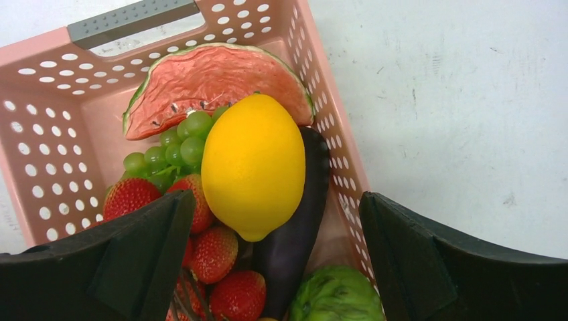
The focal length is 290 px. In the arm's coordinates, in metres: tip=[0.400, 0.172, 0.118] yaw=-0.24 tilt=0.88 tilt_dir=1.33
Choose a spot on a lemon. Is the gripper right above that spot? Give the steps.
Lemon: pixel (253, 164)
Spot straight below the gripper: (276, 193)
Offset right in the picture ~ -0.013 m
Offset up in the picture ~ 0.015 m
Picture right, in the arm's axes = (cos(yaw), sin(yaw)) = (cos(-0.24), sin(-0.24)) = (0.971, -0.238)
Picture up, in the arm's axes = (-sin(yaw), cos(yaw)) = (0.238, 0.971)
Move = offset right * picture right + offset up * picture up = -0.013 * (0.971, -0.238) + 0.015 * (0.238, 0.971) = (-0.009, 0.018) m
Target = tip + move = (0.400, 0.172) + (-0.009, 0.018) = (0.391, 0.190) m
Distance to move = sqrt((-0.009)**2 + 0.018**2) = 0.02012 m
Lined up (within 0.02 m)? 0.02012 >= 0.02, so no
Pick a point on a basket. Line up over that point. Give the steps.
Basket: pixel (67, 87)
Spot straight below the gripper: (276, 193)
Offset right in the picture ~ -0.159 m
Offset up in the picture ~ 0.073 m
Picture right, in the arm's axes = (cos(yaw), sin(yaw)) = (cos(-0.24), sin(-0.24)) = (0.971, -0.238)
Picture up, in the arm's axes = (-sin(yaw), cos(yaw)) = (0.238, 0.971)
Move = offset right * picture right + offset up * picture up = -0.159 * (0.971, -0.238) + 0.073 * (0.238, 0.971) = (-0.137, 0.109) m
Target = tip + move = (0.400, 0.172) + (-0.137, 0.109) = (0.263, 0.281) m
Distance to move = sqrt((-0.137)**2 + 0.109**2) = 0.175 m
Already lined up (within 0.02 m)? 0.175 >= 0.02, so no
